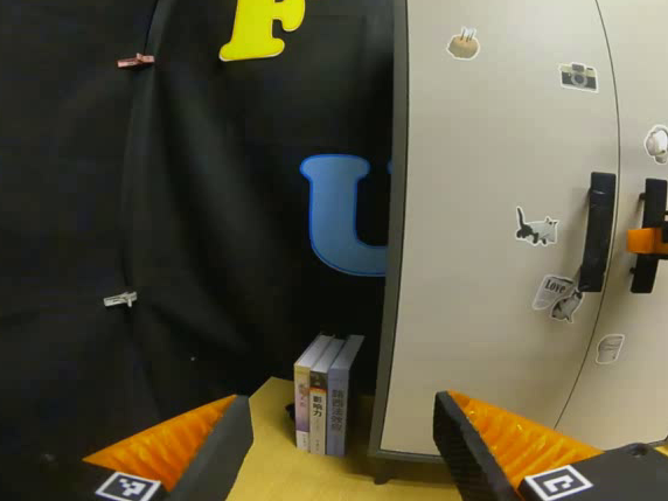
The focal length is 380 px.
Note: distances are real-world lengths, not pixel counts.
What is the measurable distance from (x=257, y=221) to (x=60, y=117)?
58.2 centimetres

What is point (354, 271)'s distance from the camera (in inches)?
35.00

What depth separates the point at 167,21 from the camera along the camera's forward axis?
812mm

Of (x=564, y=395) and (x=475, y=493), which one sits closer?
(x=475, y=493)

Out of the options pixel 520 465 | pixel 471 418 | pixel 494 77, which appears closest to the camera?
pixel 520 465

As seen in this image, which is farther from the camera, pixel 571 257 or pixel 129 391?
pixel 129 391

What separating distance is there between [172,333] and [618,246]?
1065 mm

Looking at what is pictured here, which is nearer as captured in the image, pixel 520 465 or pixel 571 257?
pixel 520 465

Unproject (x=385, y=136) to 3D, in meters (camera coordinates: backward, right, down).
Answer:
(-0.801, 0.118, -0.292)

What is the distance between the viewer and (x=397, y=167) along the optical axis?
1.377 ft

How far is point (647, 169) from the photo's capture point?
0.326m

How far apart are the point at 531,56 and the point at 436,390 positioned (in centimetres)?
50.0

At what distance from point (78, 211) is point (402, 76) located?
2.637 feet

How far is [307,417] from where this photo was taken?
641 millimetres

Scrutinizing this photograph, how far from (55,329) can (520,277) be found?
0.959m

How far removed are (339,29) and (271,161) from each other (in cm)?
41.5

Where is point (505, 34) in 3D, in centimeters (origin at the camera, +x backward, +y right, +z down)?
(-34.7, 21.0, -29.3)

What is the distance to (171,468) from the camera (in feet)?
0.290

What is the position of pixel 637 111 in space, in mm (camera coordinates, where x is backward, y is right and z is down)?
(-315, 373, -184)

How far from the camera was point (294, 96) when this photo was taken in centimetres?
82.3

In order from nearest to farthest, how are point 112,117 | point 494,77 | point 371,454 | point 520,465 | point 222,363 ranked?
point 520,465 < point 494,77 < point 371,454 < point 112,117 < point 222,363

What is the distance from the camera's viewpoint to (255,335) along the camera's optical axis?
0.984 metres

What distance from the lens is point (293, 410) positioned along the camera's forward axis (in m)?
0.795
